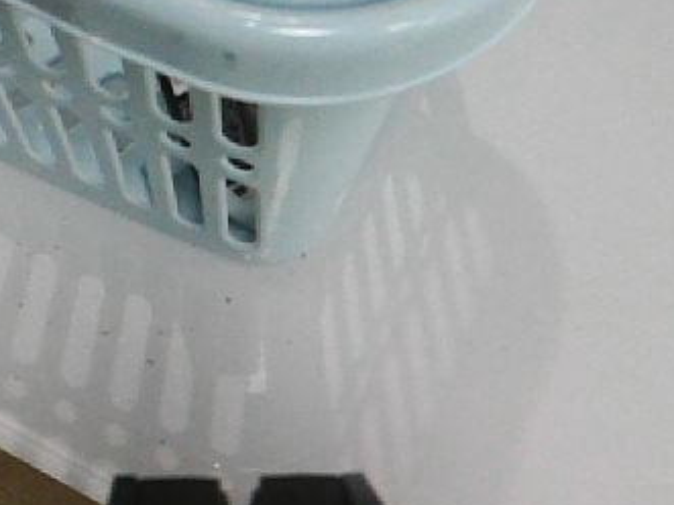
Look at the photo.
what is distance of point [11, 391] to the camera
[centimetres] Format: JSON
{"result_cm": 34}
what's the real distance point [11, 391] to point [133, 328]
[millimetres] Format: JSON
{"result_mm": 48}
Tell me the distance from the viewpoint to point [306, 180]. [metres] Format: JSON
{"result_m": 0.29}
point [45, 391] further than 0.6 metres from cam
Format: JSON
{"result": false}
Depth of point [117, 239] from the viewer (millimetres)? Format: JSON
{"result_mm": 368}
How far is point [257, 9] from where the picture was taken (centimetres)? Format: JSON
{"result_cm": 19}
